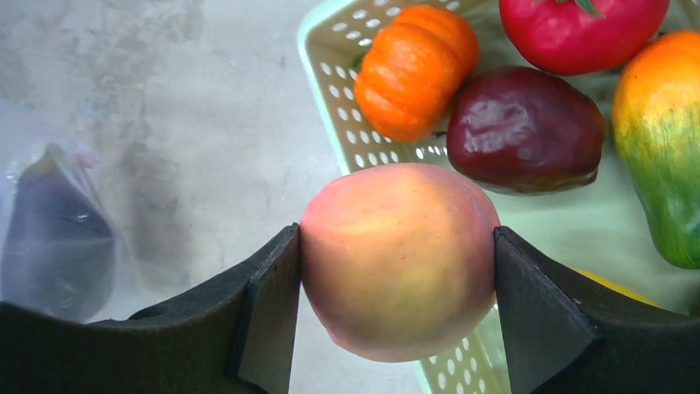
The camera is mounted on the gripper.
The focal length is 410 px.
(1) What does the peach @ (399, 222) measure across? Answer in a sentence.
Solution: Measured across, the peach @ (399, 222) comes to 6.1 centimeters.
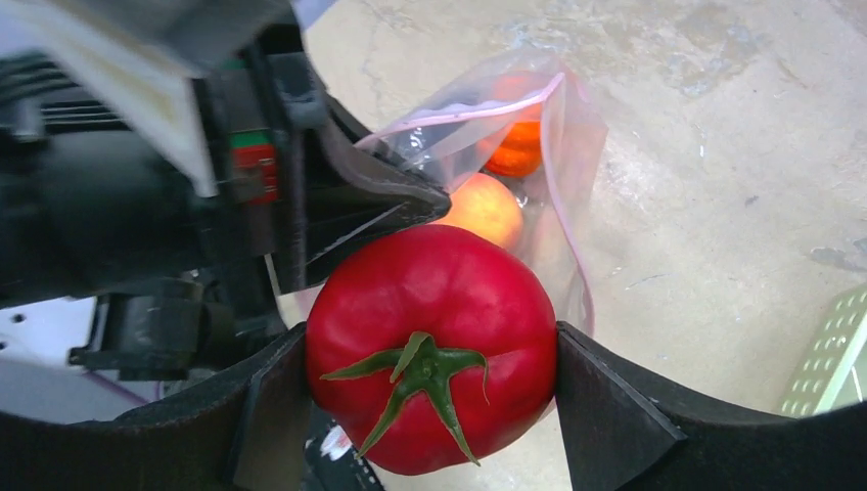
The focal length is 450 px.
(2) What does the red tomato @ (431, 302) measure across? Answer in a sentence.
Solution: Measured across, the red tomato @ (431, 302) comes to 6.8 centimeters.
